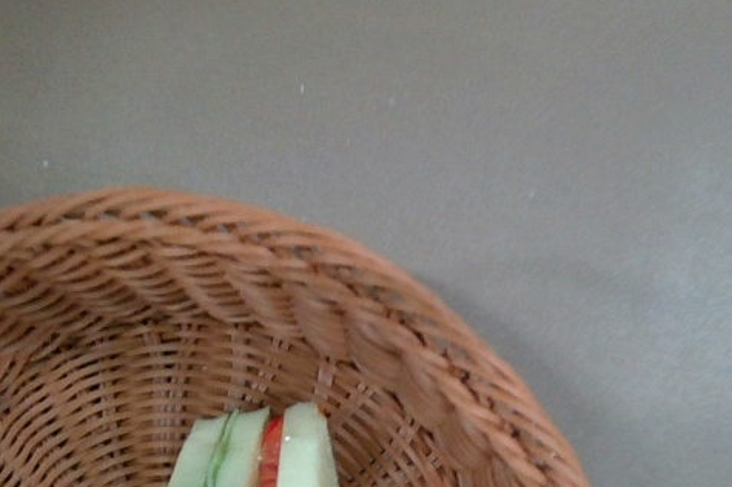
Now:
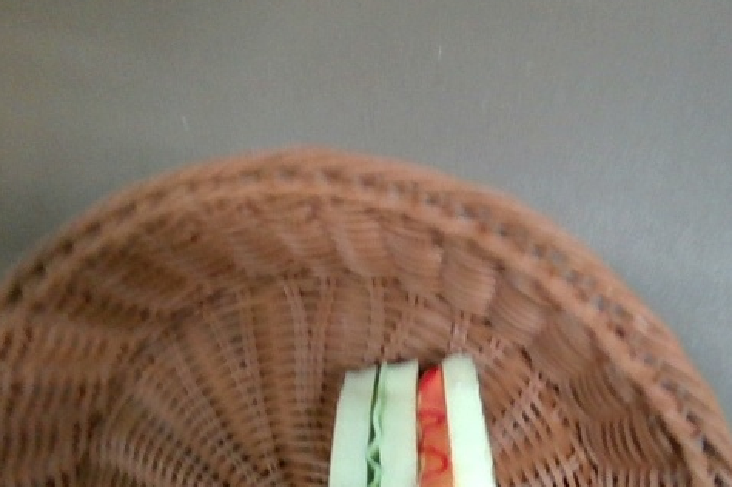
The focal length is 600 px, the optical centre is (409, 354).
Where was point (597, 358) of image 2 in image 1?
[447, 405]
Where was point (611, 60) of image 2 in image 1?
[475, 95]
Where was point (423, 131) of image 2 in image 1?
[288, 170]
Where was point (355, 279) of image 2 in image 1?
[217, 324]
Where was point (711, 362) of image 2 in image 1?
[594, 403]
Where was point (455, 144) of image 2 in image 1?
[322, 182]
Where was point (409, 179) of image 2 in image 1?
[236, 221]
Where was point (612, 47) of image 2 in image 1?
[476, 81]
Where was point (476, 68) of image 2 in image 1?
[341, 105]
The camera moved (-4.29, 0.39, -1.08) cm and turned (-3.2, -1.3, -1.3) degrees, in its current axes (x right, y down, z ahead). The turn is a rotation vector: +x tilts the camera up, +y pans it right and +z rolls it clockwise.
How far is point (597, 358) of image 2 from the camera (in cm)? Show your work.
In image 1: (447, 405)
Lens distortion: small
Corrected for the turn = (447, 405) rotated by (3.2, 1.3, 1.3) degrees = (460, 372)
Parallax in x = 460 - 597 = -137 px
Pixels from centre = 460 - 409 = 51 px
Depth = (focal length * move right - pixels from centre * move ahead) / parallax = (600 * (-4.29) - 51 * (-1.08)) / (-137) = (-2574 - (-55.08)) / (-137) = -2518.92 / (-137) = 18.4 cm
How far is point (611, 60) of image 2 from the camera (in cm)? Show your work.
In image 1: (475, 95)
Lens distortion: small
Corrected for the turn = (475, 95) rotated by (3.2, 1.3, 1.3) degrees = (497, 55)
Parallax in x = 497 - 611 = -114 px
Pixels from centre = 497 - 409 = 88 px
Depth = (focal length * move right - pixels from centre * move ahead) / parallax = (600 * (-4.29) - 88 * (-1.08)) / (-114) = (-2574 - (-95.04)) / (-114) = -2478.96 / (-114) = 21.7 cm
